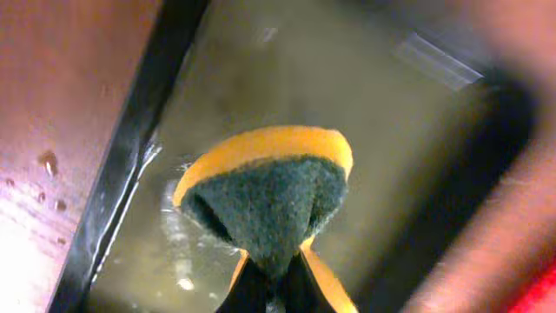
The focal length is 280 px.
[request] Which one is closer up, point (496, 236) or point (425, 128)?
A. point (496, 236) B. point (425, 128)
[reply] B
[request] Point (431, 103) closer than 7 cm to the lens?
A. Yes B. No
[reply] B
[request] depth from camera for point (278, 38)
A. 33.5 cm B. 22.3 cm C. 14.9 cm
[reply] C
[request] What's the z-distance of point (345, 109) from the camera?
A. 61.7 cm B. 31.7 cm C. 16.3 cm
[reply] C
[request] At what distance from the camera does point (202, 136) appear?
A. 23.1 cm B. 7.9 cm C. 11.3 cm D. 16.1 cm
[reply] D
